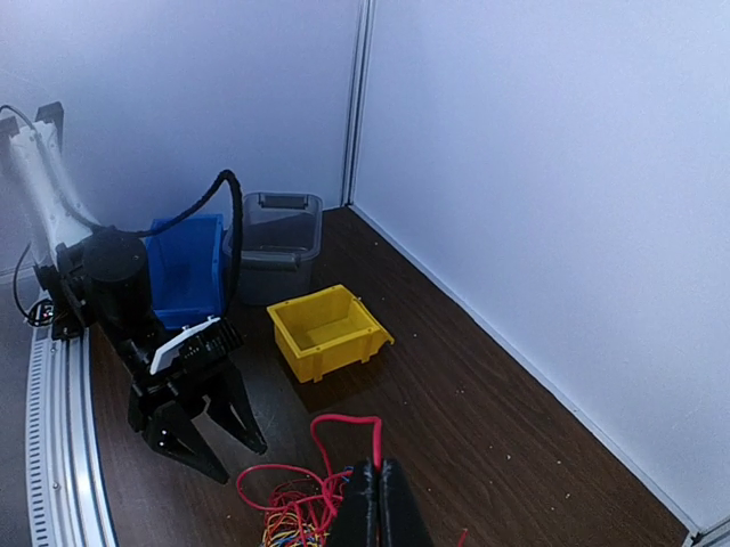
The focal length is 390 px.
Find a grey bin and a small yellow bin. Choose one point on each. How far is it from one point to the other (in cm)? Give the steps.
Grey bin: pixel (282, 222), depth ~ 84.5 cm
Small yellow bin: pixel (327, 312), depth ~ 67.4 cm
Offset in the image plane ~ 21.8 cm
Depth offset = 84.5 - 67.4 = 17.1 cm
Distance = sqrt(offset in the image plane**2 + depth offset**2) = sqrt(21.8**2 + 17.1**2) = 27.7 cm
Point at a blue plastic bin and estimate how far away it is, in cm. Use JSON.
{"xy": [184, 255], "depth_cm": 76.1}
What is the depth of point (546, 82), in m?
0.518
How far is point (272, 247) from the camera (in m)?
0.873
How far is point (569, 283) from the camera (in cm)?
58.0
